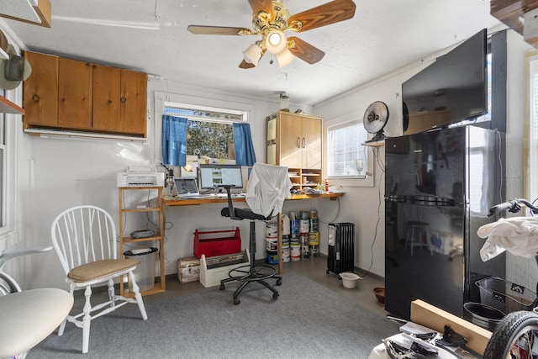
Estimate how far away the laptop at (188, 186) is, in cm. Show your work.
Edges: (174, 187), (198, 188)
Real span ≈ 27.5 cm
Span in pixels = √((198 - 174)² + (188 - 187)²) = 24 px
Focal length ≈ 240 px
Distance = focal length × real span / span in pixels = 240 × 27.5 / 24 = 275.0 cm
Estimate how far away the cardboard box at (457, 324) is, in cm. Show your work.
Edges: (410, 307), (487, 343)
Real span ≈ 37.8 cm
Span in pixels = √((487 - 410)² + (343 - 307)²) = 85 px
Distance = focal length × real span / span in pixels = 240 × 37.8 / 85 = 106.7 cm
